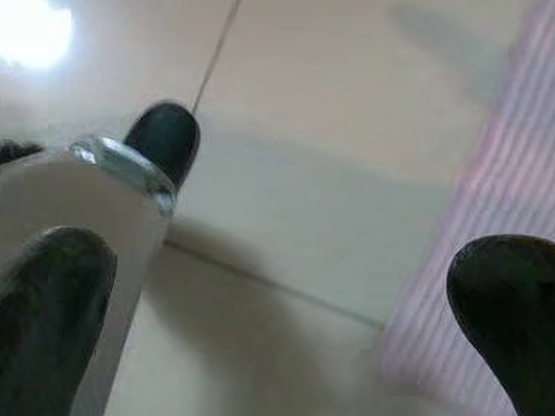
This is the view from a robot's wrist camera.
Determine whether the pink striped mat is located at a distance greater than 0.4 m from the camera. Return JSON.

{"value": true}

1 m — is the spot at pixel (403, 383) closer than that to the camera? Return JSON.

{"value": true}

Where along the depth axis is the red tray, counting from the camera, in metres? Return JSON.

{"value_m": null}

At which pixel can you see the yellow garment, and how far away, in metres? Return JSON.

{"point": null, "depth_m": null}

